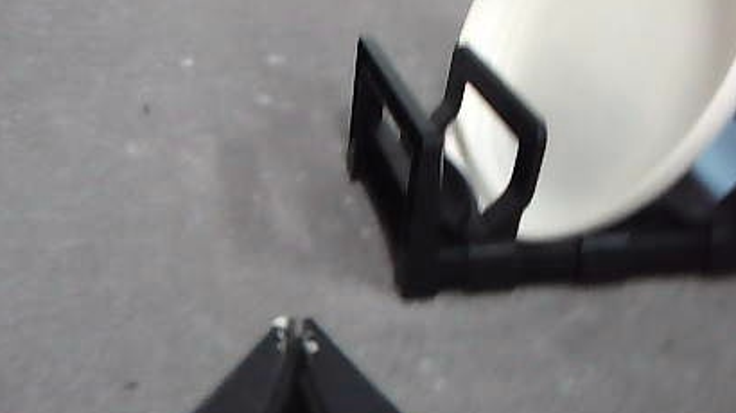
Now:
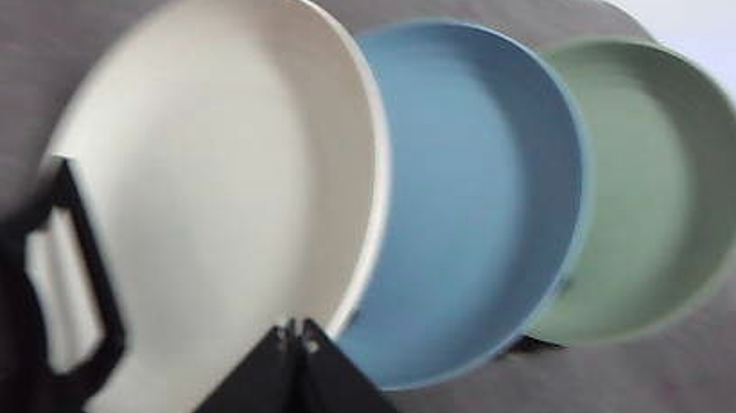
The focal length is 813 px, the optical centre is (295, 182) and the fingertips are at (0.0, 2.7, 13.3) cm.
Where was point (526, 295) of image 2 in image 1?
out of view
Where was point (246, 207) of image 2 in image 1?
[650, 37]
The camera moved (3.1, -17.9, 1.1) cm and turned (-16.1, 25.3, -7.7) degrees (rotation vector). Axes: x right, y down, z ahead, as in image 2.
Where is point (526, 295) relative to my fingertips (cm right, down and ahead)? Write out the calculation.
In image 1: out of view, so can't triangulate
Depth by eye ≈ 37.4 cm
Right of the camera = (x − centre x) × depth ÷ focal length = (526 − 295) × 37.4 ÷ 813 = 10.6 cm
Down from the camera = (y − centre y) × depth ÷ focal length = (295 − 182) × 37.4 ÷ 813 = 5.2 cm
Offset = (right, down, depth) − fingertips = (10.6, 5.2, 37.4) − (0.0, 2.7, 13.3) = (10.6, 2.5, 24.1) cm
Between the fingers? no
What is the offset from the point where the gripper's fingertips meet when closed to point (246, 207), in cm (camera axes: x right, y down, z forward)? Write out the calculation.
In image 1: (650, 37)
Lens distortion: small
Corrected for the turn = (650, 37) rotated by (16.1, -25.3, 7.7) degrees = (313, -168)
Disparity in y = -168 − 207 = -375 px
Pixels from centre = -168 − 182 = -350 px
Depth = (focal length × move down − pixels from centre × move ahead) ÷ disparity = (813 × (-17.9) − (-350) × 1.1) ÷ (-375) = (-14552.7 − (-385)) ÷ (-375) = -14167.7 ÷ (-375) = 37.8 cm
Right of the camera = (x − centre x) × depth ÷ focal length = (246 − 295) × 37.8 ÷ 813 = -2.3 cm
Down from the camera = (y − centre y) × depth ÷ focal length = (207 − 182) × 37.8 ÷ 813 = 1.2 cm
Offset = (right, down, depth) − fingertips = (-2.3, 1.2, 37.8) − (0.0, 2.7, 13.3) = (-2.3, -1.5, 24.5) cm
Between the fingers? no
